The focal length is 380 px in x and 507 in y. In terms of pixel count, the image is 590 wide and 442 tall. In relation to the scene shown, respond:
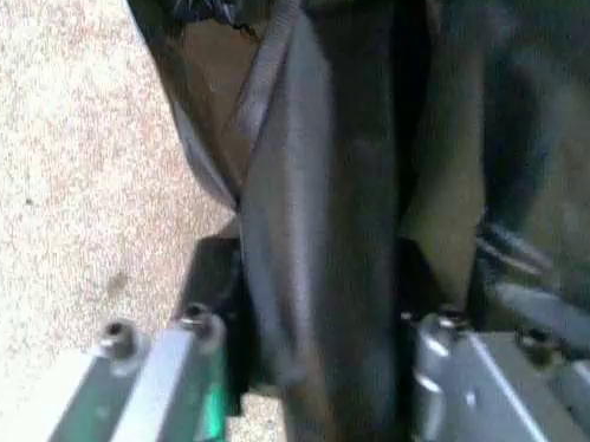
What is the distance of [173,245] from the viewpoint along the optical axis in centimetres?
33.4

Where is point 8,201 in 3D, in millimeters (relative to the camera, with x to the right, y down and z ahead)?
(-242, -13, 305)

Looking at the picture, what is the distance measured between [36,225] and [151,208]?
9.7 centimetres

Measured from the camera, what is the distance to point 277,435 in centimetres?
33.4

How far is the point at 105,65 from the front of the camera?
1.100 ft

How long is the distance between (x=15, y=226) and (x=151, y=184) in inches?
4.53

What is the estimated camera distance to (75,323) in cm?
30.7

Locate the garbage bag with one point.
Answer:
(328, 188)

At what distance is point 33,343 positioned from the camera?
0.976 feet

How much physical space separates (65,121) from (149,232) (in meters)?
0.104

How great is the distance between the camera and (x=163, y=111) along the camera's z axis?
34.4cm

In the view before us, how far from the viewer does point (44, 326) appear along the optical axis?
301 millimetres

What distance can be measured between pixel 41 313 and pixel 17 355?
0.031 m

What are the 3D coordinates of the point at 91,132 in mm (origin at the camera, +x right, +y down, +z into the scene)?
(-180, -59, 327)

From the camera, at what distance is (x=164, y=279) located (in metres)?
0.329
